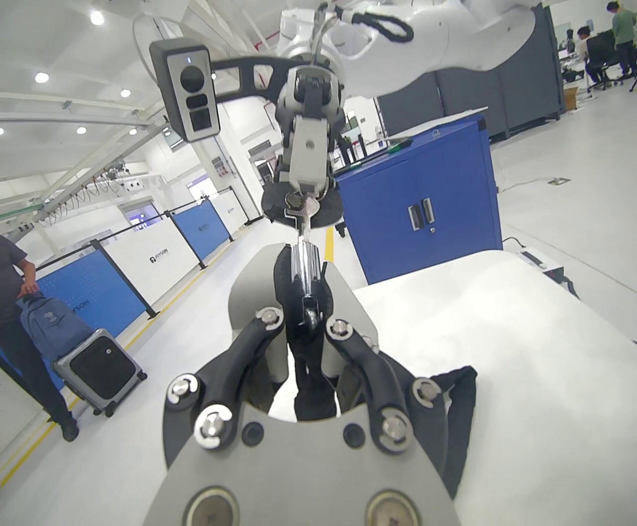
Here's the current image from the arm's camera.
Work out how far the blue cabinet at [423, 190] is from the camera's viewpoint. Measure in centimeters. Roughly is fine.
97

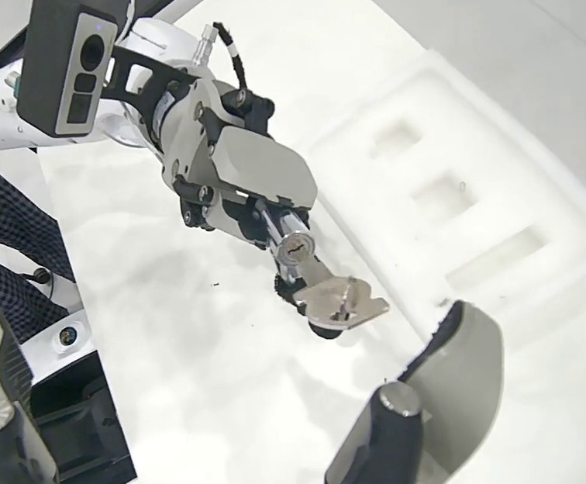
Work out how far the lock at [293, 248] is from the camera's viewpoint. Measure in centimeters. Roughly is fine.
19

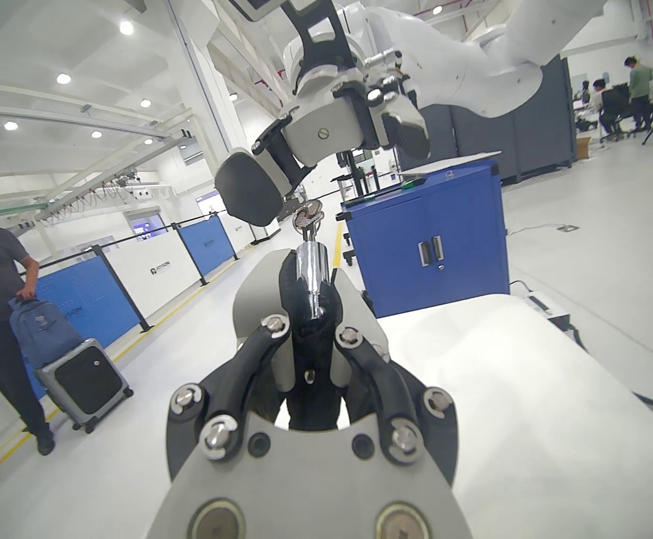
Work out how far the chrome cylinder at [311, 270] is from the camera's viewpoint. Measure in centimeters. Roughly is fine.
13

